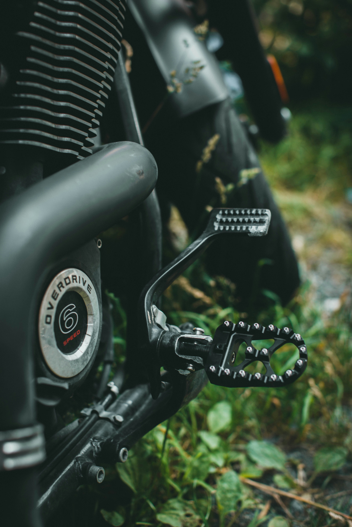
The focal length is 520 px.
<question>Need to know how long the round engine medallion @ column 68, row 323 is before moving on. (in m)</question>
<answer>Approximately 0.093 m</answer>
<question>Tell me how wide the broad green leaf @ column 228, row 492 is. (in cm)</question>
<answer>Approximately 3.1 cm</answer>
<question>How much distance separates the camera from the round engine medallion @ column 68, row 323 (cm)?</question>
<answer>Approximately 44.0 cm</answer>
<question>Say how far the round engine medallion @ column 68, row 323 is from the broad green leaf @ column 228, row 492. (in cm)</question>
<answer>Approximately 31.9 cm</answer>
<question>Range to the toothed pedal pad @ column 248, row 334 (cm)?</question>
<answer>Approximately 44.2 cm</answer>
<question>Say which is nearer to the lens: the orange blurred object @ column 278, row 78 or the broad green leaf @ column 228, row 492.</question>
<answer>The broad green leaf</answer>
